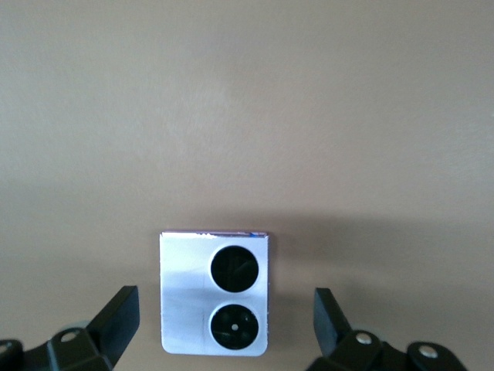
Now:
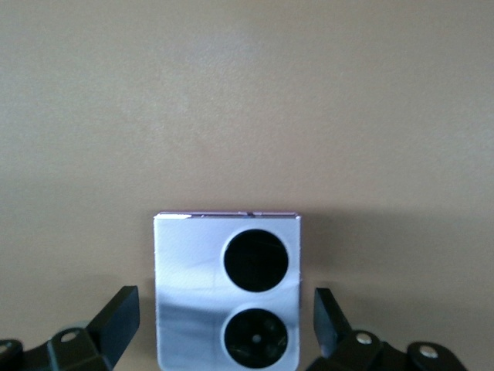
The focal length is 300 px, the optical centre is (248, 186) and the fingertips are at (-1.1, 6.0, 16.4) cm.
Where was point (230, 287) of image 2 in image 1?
[215, 288]
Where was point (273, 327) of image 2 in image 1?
[247, 318]
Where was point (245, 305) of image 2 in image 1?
[227, 302]
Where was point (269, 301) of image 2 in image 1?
[244, 299]
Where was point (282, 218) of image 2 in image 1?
[254, 237]
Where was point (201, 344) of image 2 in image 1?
[194, 330]
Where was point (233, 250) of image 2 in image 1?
[217, 260]
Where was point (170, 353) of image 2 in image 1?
[170, 337]
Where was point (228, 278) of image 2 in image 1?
[213, 281]
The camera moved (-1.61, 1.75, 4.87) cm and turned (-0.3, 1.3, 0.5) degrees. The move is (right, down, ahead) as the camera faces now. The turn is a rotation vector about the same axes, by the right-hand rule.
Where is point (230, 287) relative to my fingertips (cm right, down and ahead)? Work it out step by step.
In image 1: (215, 288)
Lens distortion: small
Without the rotation = (215, 288) rotated by (0.3, -1.3, -0.5) degrees = (209, 287)
Shift in x = 209 - 230 = -21 px
Pixels from centre = 209 - 248 = -39 px
Depth = (focal length × move right - pixels from centre × move ahead) / shift = (300 × (-1.61) - (-39) × 4.87) / (-21) = (-483 - (-189.93)) / (-21) = -293.07 / (-21) = 14.0 cm
Right of the camera = (x - centre x) × depth / focal length = (230 - 248) × 14.0 / 300 = -0.8 cm
Down from the camera = (y - centre y) × depth / focal length = (287 - 186) × 14.0 / 300 = 4.7 cm
From the fingertips = (right, down, depth) - fingertips = (-0.8, 4.7, 14.0) - (-1.1, 6.0, 16.4) = (0.3, -1.3, -2.4) cm
If I closed now, would that point be between the fingertips? maybe
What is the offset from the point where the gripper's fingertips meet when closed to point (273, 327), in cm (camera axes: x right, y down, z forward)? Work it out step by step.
In image 1: (247, 318)
Lens distortion: small
Without the rotation = (247, 318) rotated by (0.3, -1.3, -0.5) degrees = (241, 316)
Shift in x = 241 - 273 = -32 px
Pixels from centre = 241 - 248 = -7 px
Depth = (focal length × move right - pixels from centre × move ahead) / shift = (300 × (-1.61) - (-7) × 4.87) / (-32) = (-483 - (-34.09)) / (-32) = -448.91 / (-32) = 14.0 cm
Right of the camera = (x - centre x) × depth / focal length = (273 - 248) × 14.0 / 300 = 1.2 cm
Down from the camera = (y - centre y) × depth / focal length = (327 - 186) × 14.0 / 300 = 6.6 cm
From the fingertips = (right, down, depth) - fingertips = (1.2, 6.6, 14.0) - (-1.1, 6.0, 16.4) = (2.3, 0.6, -2.4) cm
If I closed now, would that point be between the fingertips? maybe
